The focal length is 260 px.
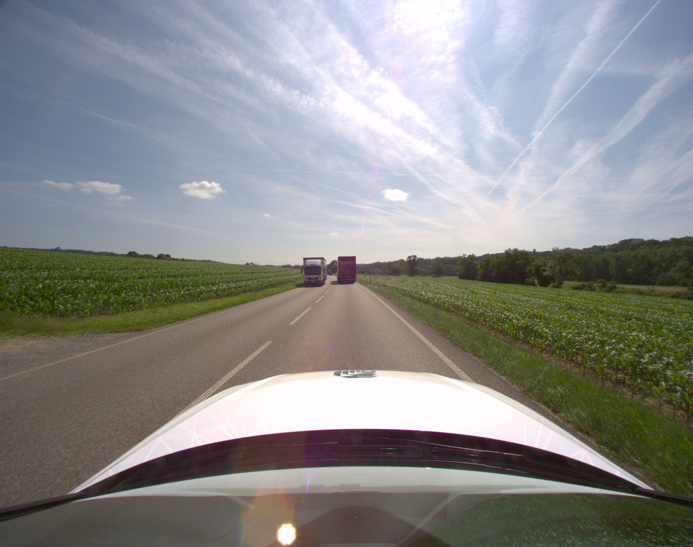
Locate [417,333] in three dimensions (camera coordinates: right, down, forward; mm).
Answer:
(1642, 1506, 6418)

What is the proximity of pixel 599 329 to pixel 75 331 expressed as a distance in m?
16.9

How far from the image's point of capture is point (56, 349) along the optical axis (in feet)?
19.0

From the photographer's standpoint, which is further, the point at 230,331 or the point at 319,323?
the point at 319,323

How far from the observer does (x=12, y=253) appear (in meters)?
30.4

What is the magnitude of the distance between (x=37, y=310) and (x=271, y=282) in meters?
25.0

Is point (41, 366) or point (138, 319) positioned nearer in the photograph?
point (41, 366)

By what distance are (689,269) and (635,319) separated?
55.4 m

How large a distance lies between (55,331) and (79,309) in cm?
330

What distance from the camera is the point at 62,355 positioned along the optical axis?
5314 mm

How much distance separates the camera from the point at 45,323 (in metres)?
7.47

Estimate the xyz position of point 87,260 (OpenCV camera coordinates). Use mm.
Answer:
(-33914, -1415, 33319)

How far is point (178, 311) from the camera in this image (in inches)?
432

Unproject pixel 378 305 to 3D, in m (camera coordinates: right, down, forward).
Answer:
(1.26, 1.55, 12.05)

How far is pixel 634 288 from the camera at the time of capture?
185 feet

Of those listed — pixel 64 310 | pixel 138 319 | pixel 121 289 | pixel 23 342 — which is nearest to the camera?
pixel 23 342

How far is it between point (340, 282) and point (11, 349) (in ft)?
103

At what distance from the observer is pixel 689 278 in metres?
44.8

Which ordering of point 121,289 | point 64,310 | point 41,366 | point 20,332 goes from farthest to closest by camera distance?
point 121,289 → point 64,310 → point 20,332 → point 41,366

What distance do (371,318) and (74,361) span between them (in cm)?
694

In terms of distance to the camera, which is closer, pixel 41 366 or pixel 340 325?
pixel 41 366

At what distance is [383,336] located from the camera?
6124 millimetres

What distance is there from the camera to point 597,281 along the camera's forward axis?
67.8 meters
